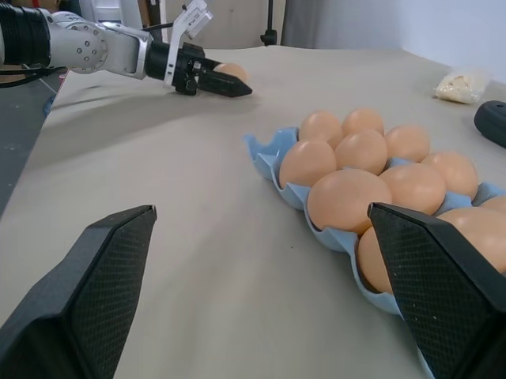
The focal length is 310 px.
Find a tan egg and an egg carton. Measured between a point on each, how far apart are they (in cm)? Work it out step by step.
Tan egg: at (340, 197), depth ≈ 17.8 cm
Egg carton: at (266, 157), depth ≈ 24.0 cm
Offset in the image plane ≈ 4.9 cm
Depth offset = 24.0 - 17.8 = 6.2 cm
Distance = sqrt(offset in the image plane^2 + depth offset^2) = sqrt(4.9^2 + 6.2^2) = 7.9 cm
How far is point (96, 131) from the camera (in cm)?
33.0
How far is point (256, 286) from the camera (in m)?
0.181
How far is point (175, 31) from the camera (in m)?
0.387
